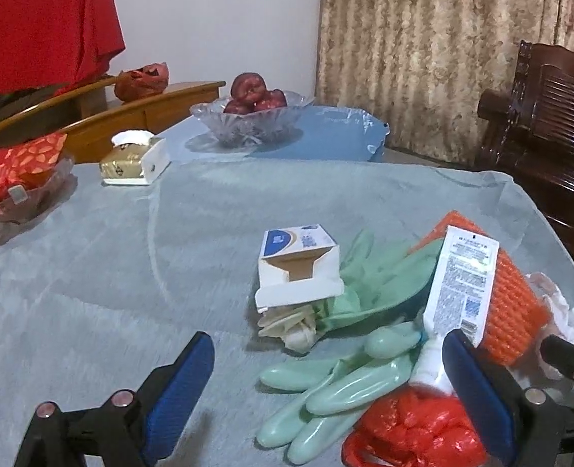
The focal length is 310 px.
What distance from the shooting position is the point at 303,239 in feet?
0.772

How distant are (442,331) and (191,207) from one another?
342 millimetres

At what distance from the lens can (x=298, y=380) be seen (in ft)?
0.597

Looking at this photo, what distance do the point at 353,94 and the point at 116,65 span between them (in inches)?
66.32

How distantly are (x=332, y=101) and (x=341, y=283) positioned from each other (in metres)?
2.428

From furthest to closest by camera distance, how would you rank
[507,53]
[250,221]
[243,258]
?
1. [507,53]
2. [250,221]
3. [243,258]

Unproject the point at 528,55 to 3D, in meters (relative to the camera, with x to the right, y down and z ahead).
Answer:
(1.265, -1.012, 1.090)

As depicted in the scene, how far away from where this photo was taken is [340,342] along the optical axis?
218 millimetres

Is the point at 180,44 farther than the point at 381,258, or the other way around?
the point at 180,44

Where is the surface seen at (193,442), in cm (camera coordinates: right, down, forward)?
(-6.3, 12.8, 15.6)

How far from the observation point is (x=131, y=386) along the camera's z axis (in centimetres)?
18.8

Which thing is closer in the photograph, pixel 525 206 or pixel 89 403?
pixel 89 403

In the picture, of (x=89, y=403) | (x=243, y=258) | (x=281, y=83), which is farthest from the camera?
(x=281, y=83)

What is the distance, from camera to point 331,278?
0.619ft

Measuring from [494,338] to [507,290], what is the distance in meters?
0.039

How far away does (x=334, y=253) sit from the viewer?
0.200 meters

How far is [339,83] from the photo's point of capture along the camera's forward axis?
220.6 centimetres

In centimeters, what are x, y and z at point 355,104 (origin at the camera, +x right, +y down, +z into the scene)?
(50.1, -100.1, 219.7)

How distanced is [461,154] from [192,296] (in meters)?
2.083

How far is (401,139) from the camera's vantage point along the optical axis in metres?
2.078

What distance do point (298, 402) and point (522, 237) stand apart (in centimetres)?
32.0

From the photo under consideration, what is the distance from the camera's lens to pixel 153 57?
4.459 ft

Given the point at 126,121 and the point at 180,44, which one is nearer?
the point at 126,121
